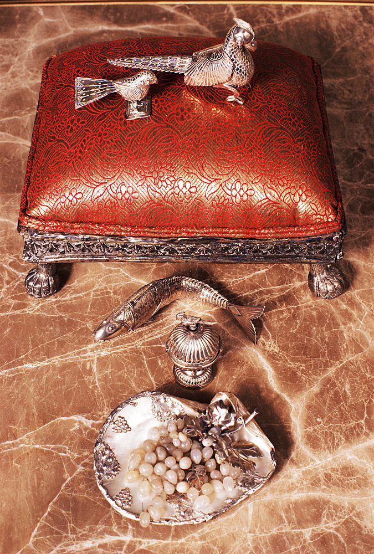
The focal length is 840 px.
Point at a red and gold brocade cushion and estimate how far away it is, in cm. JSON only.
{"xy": [184, 150], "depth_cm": 59.6}
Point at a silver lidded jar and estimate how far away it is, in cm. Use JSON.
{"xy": [193, 350], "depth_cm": 58.8}
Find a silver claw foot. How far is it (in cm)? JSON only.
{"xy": [326, 280], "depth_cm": 66.0}
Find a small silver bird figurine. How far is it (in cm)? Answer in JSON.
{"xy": [209, 62], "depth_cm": 60.1}
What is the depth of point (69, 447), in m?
0.604
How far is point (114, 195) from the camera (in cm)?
59.7
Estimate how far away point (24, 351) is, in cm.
64.7
